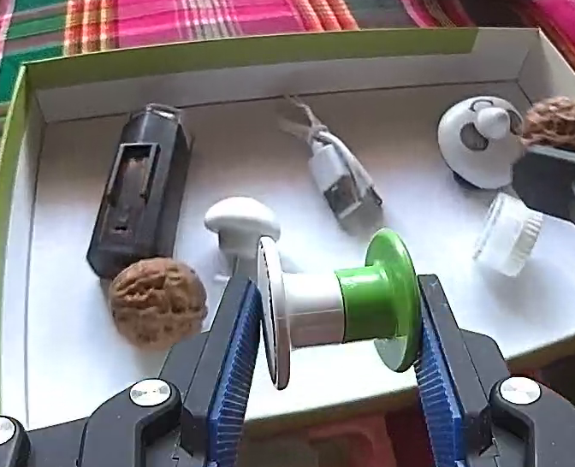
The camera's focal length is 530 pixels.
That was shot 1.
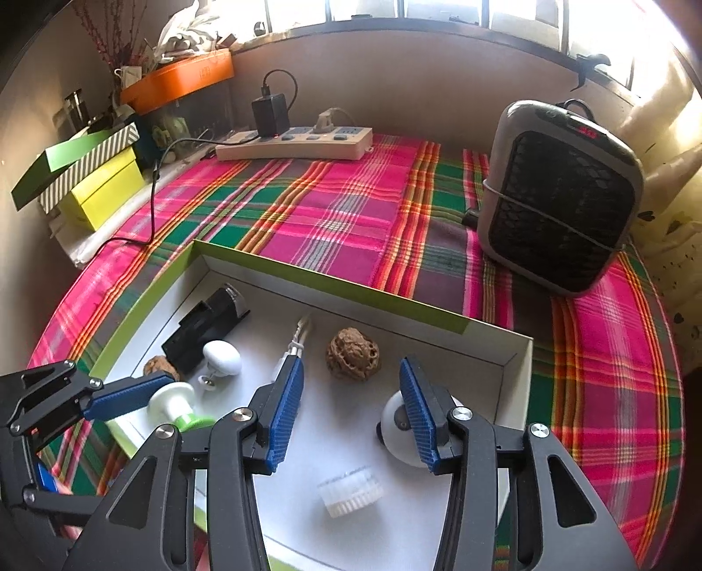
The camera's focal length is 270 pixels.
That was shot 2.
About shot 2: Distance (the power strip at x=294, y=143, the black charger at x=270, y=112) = 71 mm
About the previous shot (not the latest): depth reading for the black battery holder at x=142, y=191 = 171 mm
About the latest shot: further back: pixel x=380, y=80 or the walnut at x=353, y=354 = pixel x=380, y=80
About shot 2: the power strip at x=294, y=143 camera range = 328 mm
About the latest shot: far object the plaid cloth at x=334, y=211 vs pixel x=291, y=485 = the plaid cloth at x=334, y=211
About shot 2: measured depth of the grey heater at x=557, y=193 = 124 mm
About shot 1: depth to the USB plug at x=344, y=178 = 194 mm
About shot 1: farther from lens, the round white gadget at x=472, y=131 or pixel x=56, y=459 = the round white gadget at x=472, y=131
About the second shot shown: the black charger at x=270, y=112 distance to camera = 320 mm
